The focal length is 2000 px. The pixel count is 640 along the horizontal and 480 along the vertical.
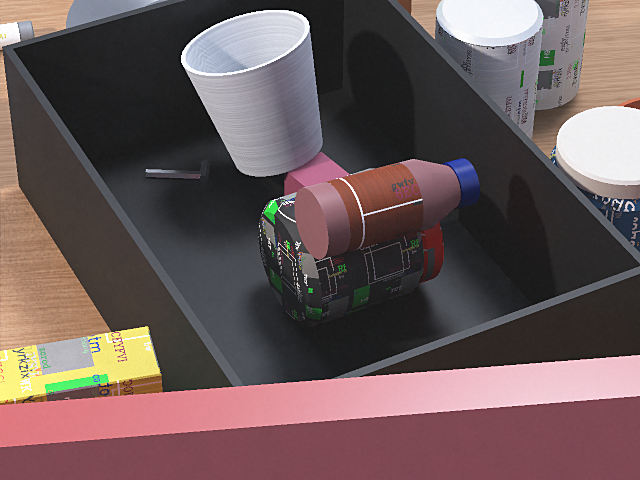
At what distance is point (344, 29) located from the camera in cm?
145.2

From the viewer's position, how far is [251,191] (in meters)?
1.40

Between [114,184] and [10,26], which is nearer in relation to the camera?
[114,184]

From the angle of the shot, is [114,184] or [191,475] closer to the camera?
[191,475]

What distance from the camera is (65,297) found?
131.8 cm

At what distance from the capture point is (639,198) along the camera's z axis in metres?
1.23

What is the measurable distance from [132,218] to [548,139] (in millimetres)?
309

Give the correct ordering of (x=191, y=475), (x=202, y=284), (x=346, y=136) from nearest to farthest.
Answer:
1. (x=191, y=475)
2. (x=202, y=284)
3. (x=346, y=136)

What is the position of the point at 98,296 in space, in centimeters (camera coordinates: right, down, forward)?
(-14.4, 3.7, 129.6)

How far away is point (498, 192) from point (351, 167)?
14.8 centimetres

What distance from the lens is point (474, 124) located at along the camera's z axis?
1307 mm

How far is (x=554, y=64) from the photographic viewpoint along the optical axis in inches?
56.68

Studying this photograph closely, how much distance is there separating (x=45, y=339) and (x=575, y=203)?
351 millimetres

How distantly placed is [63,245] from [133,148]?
0.386 feet

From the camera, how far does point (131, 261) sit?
1199 millimetres

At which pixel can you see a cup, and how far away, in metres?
[263, 96], 1.320 metres

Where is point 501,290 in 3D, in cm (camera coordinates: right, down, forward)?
(12.0, 3.3, 132.2)

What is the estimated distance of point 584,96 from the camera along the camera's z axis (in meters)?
1.49
